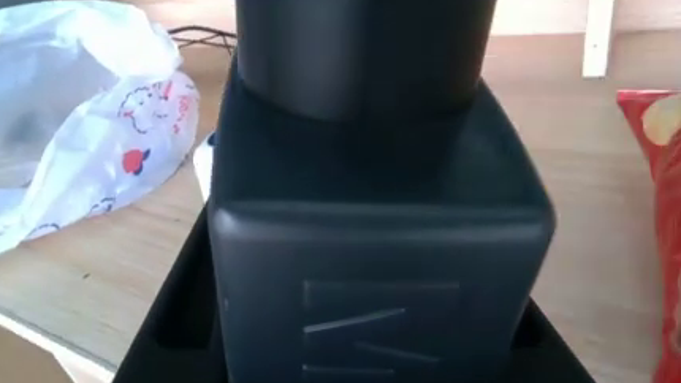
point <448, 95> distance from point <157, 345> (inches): 2.2
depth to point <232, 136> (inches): 2.4
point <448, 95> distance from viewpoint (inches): 2.6
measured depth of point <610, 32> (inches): 18.0
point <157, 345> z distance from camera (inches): 3.0
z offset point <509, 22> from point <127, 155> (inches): 4.8
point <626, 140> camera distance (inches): 15.1
